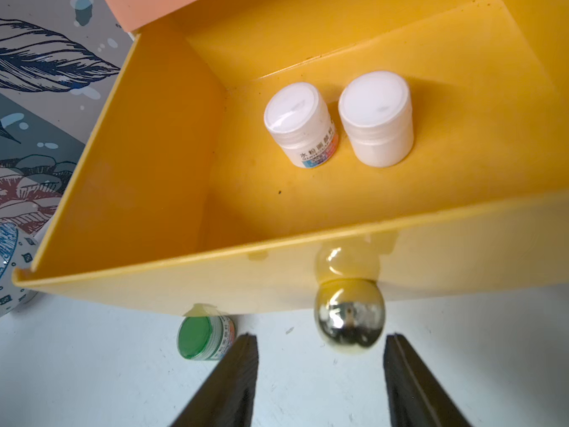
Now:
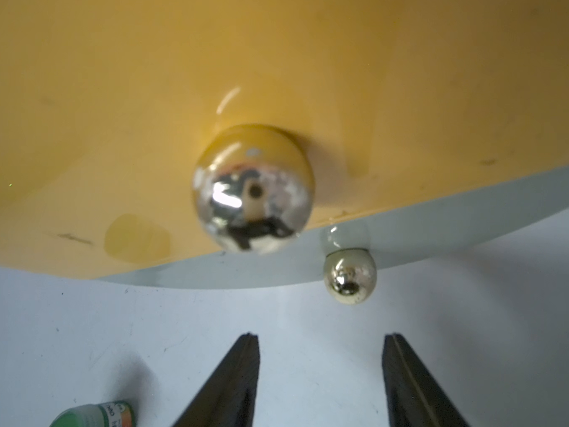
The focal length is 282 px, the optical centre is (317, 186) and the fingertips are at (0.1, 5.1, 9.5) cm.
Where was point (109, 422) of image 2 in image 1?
[223, 325]
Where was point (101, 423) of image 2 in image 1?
[219, 325]
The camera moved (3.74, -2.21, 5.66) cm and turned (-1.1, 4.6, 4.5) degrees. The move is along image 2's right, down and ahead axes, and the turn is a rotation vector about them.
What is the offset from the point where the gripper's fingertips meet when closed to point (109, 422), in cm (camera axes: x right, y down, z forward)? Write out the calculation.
Same point in image 1: (223, 325)
Lens distortion: small
Corrected for the turn = (223, 325) rotated by (1.1, -4.6, -4.5) degrees = (210, 330)
Shift in x = 210 - 109 = 101 px
Pixels from centre = 210 - 317 = -107 px
Depth = (focal length · move right - pixels from centre · move ahead) / shift = (282 · 3.74 - (-107) · 5.66) / 101 = (1054.68 - (-605.62)) / 101 = 1660.3 / 101 = 16.4 cm
Right of the camera ≈ -12.1 cm
Down from the camera ≈ 12.8 cm
Offset = (right, down, depth) - fingertips = (-12.1, 12.8, 16.4) - (0.1, 5.1, 9.5) = (-12.2, 7.7, 6.9) cm
If I closed now, would that point be between the fingertips? no
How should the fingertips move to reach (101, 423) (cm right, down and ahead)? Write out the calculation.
Same point in image 1: (219, 325)
Lens distortion: small
Corrected for the turn = (219, 325) rotated by (1.1, -4.6, -4.5) degrees = (205, 331)
Shift in x = 205 - 101 = 104 px
Pixels from centre = 205 - 317 = -112 px
Depth = (focal length · move right - pixels from centre · move ahead) / shift = (282 · 3.74 - (-112) · 5.66) / 104 = (1054.68 - (-633.92)) / 104 = 1688.6 / 104 = 16.2 cm
Right of the camera ≈ -12.5 cm
Down from the camera ≈ 12.7 cm
Offset = (right, down, depth) - fingertips = (-12.5, 12.7, 16.2) - (0.1, 5.1, 9.5) = (-12.6, 7.6, 6.7) cm
If I closed now, would that point be between the fingertips? no
